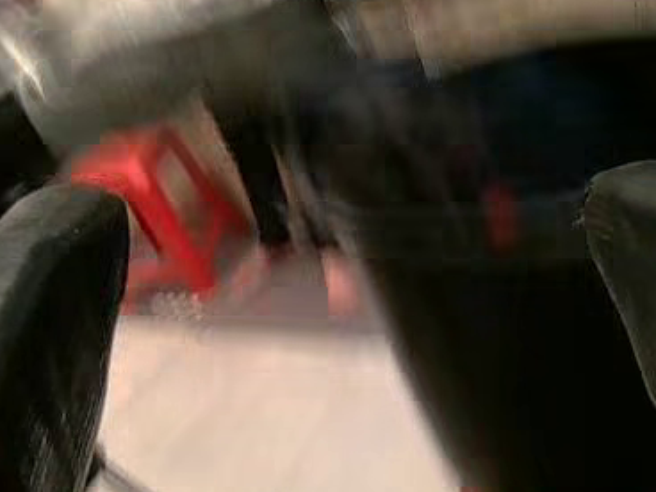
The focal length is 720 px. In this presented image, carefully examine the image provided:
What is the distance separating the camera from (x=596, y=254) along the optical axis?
4.09 inches

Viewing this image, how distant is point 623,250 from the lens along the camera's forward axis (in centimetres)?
9.4

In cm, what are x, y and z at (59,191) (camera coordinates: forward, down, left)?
(8.9, -0.7, 3.3)

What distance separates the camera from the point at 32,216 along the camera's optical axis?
0.080 meters

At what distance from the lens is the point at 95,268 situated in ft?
0.271

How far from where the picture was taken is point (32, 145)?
11.51 inches

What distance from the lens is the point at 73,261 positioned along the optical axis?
0.076 meters

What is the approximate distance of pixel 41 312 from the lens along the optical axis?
0.068 meters

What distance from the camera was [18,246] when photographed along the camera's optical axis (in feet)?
0.237

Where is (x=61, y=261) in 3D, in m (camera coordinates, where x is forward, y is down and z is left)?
(0.073, 0.002, 0.027)

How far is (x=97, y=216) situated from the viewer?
0.085 m
